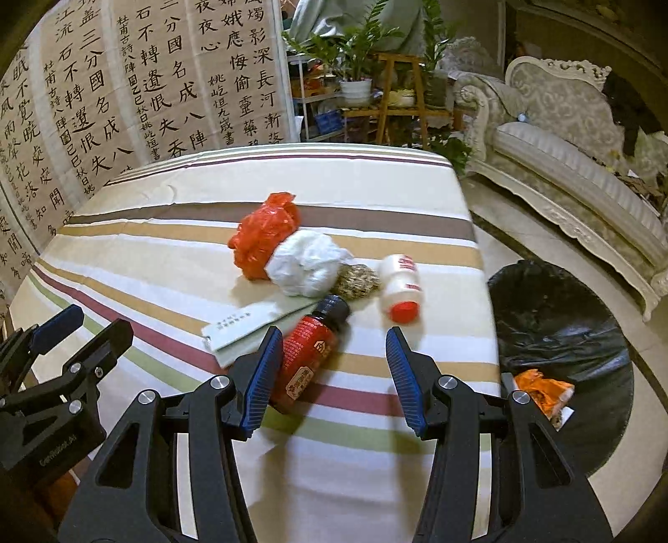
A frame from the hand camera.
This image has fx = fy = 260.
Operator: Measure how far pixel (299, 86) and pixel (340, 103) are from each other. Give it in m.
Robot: 0.232
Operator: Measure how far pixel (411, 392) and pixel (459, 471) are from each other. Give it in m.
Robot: 0.037
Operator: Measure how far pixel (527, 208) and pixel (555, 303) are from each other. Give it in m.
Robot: 1.377
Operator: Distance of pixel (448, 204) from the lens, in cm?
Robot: 23.7
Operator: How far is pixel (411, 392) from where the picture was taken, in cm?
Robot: 7.7
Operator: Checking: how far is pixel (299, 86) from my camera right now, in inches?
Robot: 40.8
